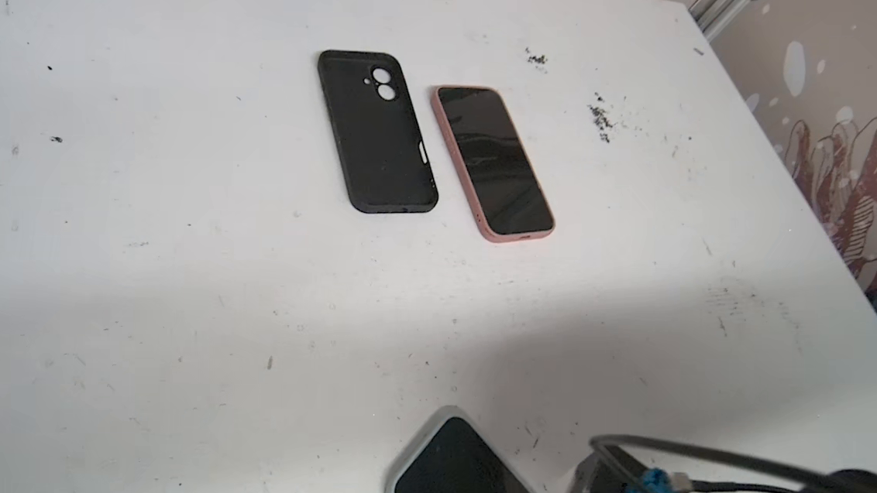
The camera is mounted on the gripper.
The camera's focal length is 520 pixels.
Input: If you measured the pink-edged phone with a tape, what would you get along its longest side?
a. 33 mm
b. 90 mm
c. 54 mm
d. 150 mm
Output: d
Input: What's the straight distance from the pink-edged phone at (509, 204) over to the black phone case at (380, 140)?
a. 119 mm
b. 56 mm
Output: a
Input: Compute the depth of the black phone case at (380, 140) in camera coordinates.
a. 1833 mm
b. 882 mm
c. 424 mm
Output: c
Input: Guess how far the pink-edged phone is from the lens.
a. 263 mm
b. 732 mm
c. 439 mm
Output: c
